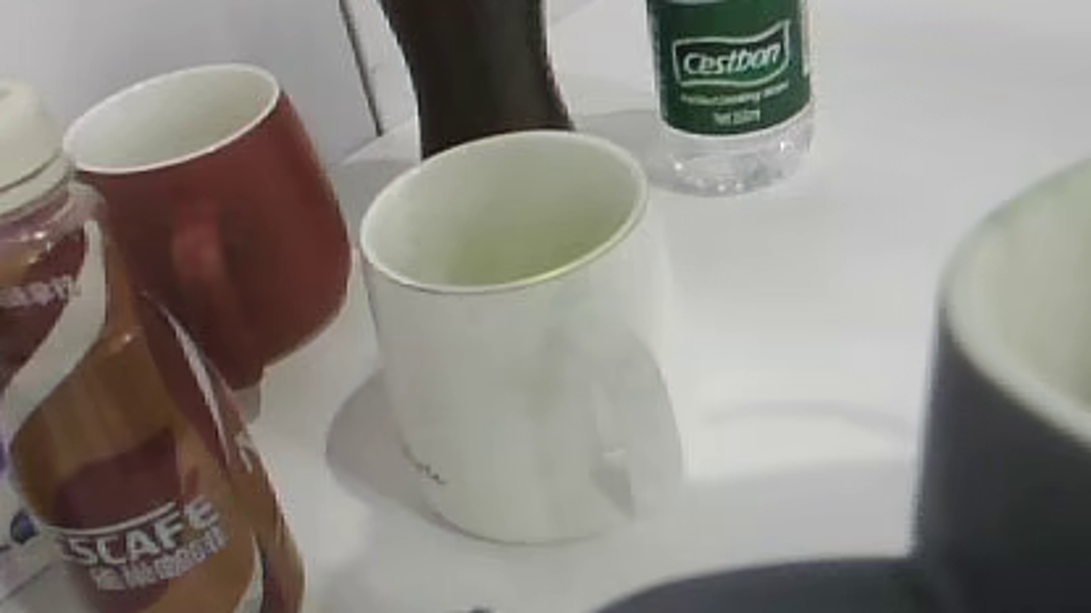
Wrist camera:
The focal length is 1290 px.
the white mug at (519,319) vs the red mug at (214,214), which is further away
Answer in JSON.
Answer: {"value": "red mug"}
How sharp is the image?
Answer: Rather soft and blurry
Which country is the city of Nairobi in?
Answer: Kenya
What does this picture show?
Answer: Several mugs and drink bottles stand on a white surface, with dark objects at the right and bottom edges.
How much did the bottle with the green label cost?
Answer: The photo can't tell me that.
